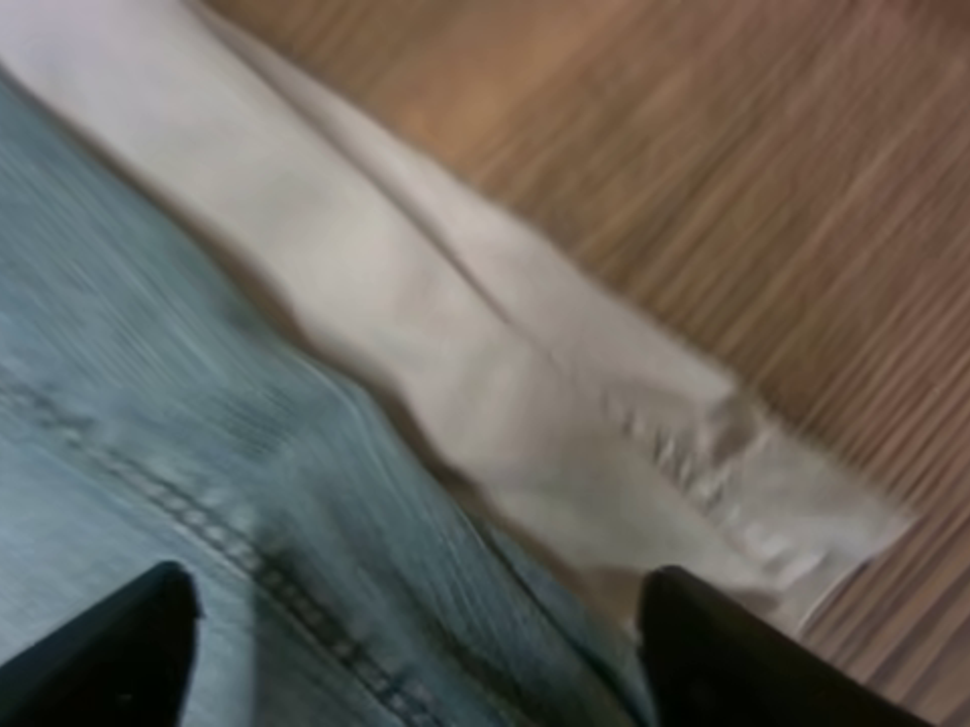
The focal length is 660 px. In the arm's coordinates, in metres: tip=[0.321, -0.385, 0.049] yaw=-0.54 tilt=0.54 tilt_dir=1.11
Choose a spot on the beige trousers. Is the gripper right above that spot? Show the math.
Beige trousers: at (443, 303)
Spot straight below the gripper: (423, 560)
Offset right in the picture ≈ 0.004 m
Offset up in the picture ≈ 0.050 m
Picture right, in the arm's axes = (cos(yaw), sin(yaw)) = (cos(-0.54), sin(-0.54)) = (0.858, -0.514)
Picture up, in the arm's axes = (-sin(yaw), cos(yaw)) = (0.514, 0.858)
Move = offset right × picture right + offset up × picture up = 0.004 × (0.858, -0.514) + 0.050 × (0.514, 0.858) = (0.029, 0.041) m
Target = tip + move = (0.321, -0.385) + (0.029, 0.041) = (0.350, -0.344) m
Distance to move = √(0.029² + 0.041²) = 0.050 m
Lined up (within 0.02 m)? 0.050 ≥ 0.02, so no
